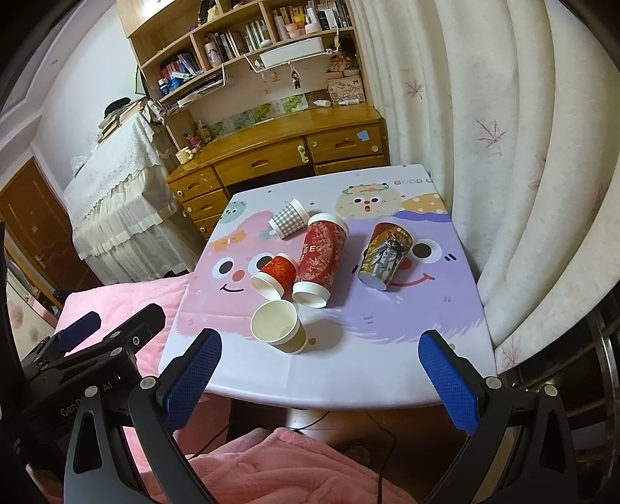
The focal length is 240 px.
> Find the small red cup and give the pixel.
(273, 276)
> what is distance of the surface at (389, 187) to the camera
[inches] Just the number.
24.3
> Along the viewing direction, how far away is the tall red cup at pixel (319, 260)? [inches] Just the number.
17.1
> Give a pixel on the picture-print cup, and its distance along the optical axis in inches.
(384, 256), 16.2 in
> Is there a checked cup in this image? (Y/N)
Y.
